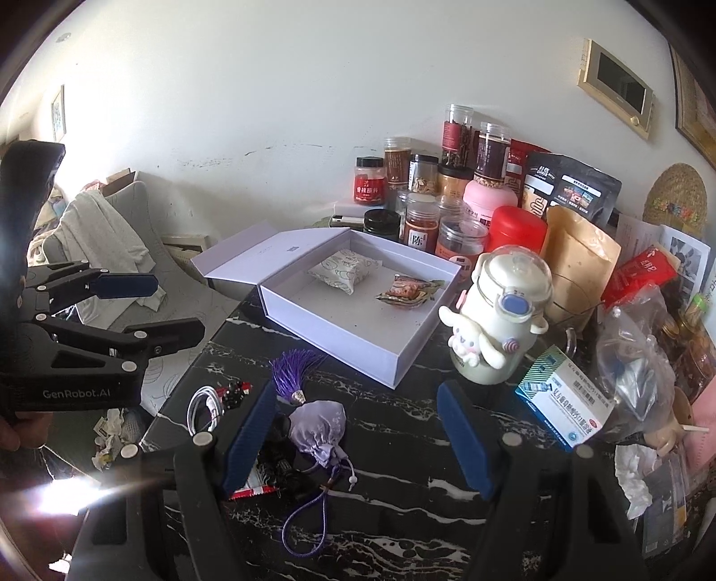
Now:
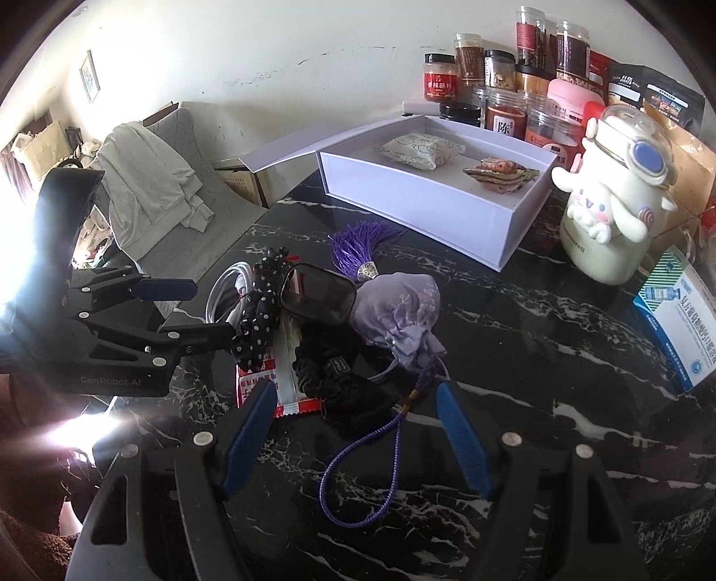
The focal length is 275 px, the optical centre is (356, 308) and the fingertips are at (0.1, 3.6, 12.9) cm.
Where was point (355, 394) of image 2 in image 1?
[296, 484]
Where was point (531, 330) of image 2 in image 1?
[415, 431]
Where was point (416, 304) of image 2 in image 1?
[328, 430]
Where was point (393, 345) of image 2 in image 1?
[315, 454]
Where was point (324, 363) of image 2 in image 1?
[275, 463]
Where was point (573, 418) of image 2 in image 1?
[445, 487]
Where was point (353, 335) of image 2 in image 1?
[292, 445]
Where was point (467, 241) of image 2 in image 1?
[371, 368]
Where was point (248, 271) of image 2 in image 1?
[215, 395]
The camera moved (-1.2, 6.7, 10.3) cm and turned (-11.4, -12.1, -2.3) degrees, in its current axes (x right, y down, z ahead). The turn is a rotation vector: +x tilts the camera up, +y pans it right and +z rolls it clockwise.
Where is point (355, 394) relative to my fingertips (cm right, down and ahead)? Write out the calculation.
In image 1: (296, 484)
Lens distortion: too large to triangulate
Estimated depth: about 14.0 cm
Right of the camera = (x - centre x) * depth / focal length = (355 - 356) * 14.0 / 275 = -0.1 cm
Down from the camera = (y - centre y) * depth / focal length = (394 - 308) * 14.0 / 275 = 4.4 cm
From the fingertips = (right, down, depth) - fingertips = (-0.1, 4.4, 14.0) - (0.1, 3.6, 12.9) = (-0.2, 0.8, 1.1) cm
Between the fingers? maybe
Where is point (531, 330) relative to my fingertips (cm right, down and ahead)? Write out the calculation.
In image 1: (415, 431)
Lens distortion: too large to triangulate
Estimated depth: about 17.4 cm
Right of the camera: about 13.1 cm
Down from the camera: about 1.6 cm
From the fingertips = (right, down, depth) - fingertips = (13.1, 1.6, 17.4) - (0.1, 3.6, 12.9) = (13.0, -2.0, 4.5) cm
Between the fingers? no
